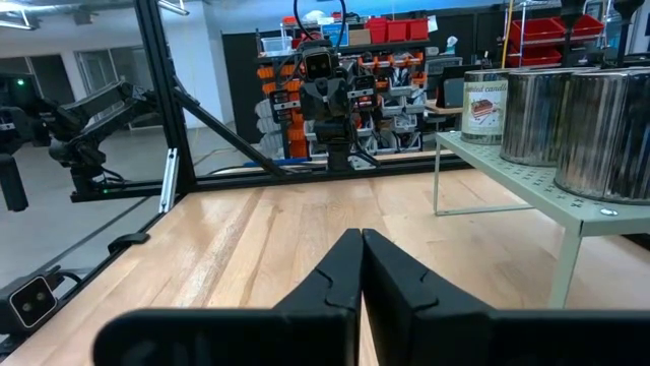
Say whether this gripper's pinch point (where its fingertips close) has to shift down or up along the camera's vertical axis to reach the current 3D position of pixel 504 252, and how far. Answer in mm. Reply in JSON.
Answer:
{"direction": "down", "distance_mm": 67}

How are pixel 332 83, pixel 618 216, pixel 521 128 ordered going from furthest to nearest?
pixel 332 83 > pixel 521 128 > pixel 618 216

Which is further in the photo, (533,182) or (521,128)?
(521,128)

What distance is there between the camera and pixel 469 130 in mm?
422

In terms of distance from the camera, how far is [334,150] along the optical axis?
746 mm

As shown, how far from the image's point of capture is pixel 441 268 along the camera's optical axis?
0.399 meters

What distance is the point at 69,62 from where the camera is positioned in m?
3.967

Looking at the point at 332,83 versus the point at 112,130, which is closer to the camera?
the point at 332,83

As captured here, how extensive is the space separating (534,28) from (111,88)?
413.9 centimetres

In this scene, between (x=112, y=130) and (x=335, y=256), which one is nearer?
(x=335, y=256)

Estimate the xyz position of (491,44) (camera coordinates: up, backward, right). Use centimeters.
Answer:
(158.4, -366.9, 184.7)

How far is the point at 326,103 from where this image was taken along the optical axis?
538 millimetres

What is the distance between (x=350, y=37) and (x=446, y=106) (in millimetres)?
778

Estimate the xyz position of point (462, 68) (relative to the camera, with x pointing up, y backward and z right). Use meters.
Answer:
(0.786, -2.204, 0.916)

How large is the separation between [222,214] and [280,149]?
2697mm

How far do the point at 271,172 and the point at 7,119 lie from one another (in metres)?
0.471

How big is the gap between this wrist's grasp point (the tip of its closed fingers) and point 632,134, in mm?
221

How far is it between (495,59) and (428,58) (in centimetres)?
175.3

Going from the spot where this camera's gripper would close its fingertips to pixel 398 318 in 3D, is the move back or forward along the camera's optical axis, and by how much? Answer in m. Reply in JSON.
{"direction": "back", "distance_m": 0.043}

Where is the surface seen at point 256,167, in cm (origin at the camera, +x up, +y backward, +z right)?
(4.7, -83.8, -17.7)

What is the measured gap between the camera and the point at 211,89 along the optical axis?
4.163 meters

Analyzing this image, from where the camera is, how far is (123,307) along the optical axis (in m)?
0.383

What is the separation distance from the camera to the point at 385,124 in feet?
7.846

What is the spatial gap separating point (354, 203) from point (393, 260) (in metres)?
0.535

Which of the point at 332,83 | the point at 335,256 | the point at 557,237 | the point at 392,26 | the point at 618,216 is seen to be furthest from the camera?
the point at 392,26

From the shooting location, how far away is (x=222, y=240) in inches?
20.62

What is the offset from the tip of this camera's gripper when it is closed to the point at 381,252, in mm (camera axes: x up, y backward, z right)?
(1, 24, 4)
